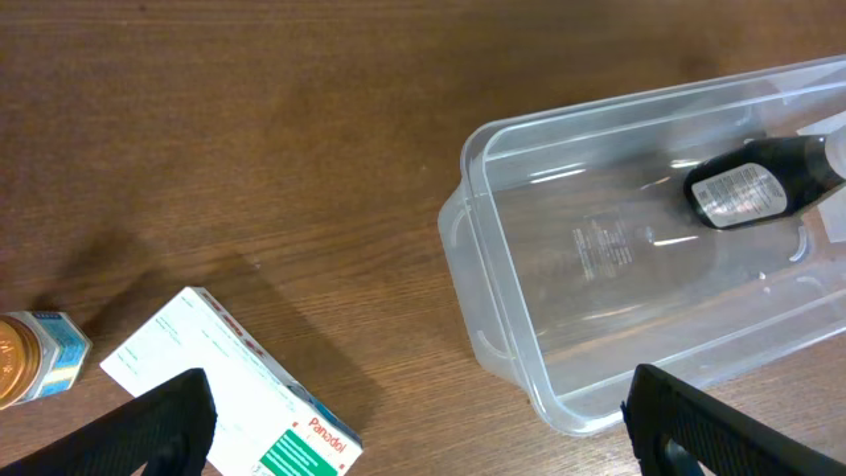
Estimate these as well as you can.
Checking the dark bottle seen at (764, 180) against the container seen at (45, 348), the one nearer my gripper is the container.
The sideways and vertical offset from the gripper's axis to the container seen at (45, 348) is 163 mm to the left and 51 mm down.
